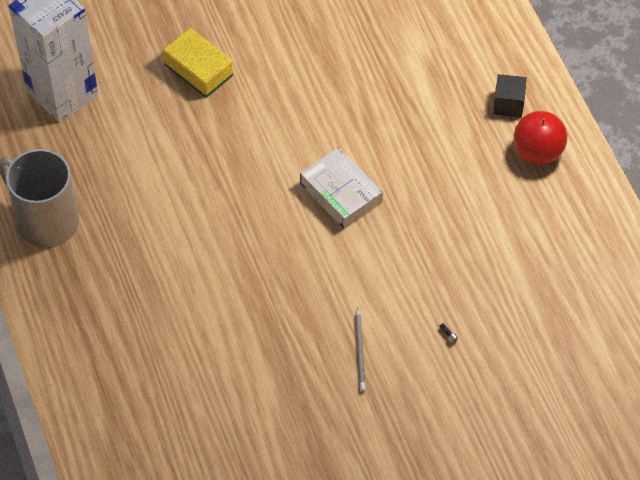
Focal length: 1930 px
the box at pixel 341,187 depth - 8.6 feet
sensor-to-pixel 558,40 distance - 12.0 feet
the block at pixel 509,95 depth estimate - 8.8 feet
